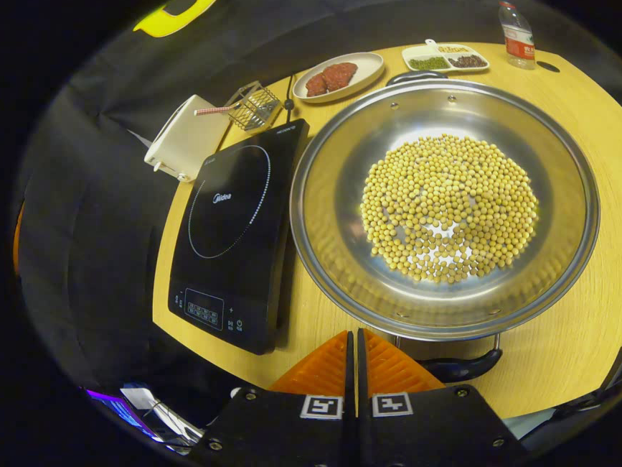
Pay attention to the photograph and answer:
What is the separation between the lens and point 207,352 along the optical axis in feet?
0.997

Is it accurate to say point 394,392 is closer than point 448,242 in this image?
Yes

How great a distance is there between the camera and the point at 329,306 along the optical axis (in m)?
0.220

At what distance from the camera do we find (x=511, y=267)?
5.11 inches

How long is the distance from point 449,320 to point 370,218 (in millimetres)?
131

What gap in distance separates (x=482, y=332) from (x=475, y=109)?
23.3 centimetres

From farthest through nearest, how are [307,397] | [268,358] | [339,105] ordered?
[339,105]
[268,358]
[307,397]

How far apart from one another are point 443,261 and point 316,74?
1.650ft

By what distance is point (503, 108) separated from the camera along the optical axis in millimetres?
128

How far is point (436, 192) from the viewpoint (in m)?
0.190

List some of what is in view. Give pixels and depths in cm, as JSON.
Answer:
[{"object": "black induction cooktop", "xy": [234, 239], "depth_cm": 26.8}, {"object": "wide steel pot", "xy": [326, 188], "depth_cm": 22.7}]

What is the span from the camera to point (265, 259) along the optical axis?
0.757ft

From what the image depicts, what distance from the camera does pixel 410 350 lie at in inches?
6.48

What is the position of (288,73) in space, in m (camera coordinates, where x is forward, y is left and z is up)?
(0.499, 0.091, 0.507)

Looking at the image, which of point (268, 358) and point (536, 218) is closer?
point (536, 218)

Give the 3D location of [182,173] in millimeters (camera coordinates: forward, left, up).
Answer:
(446, 297, 151)

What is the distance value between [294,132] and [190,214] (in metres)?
0.231

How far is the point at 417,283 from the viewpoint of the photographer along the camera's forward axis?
17.3 cm
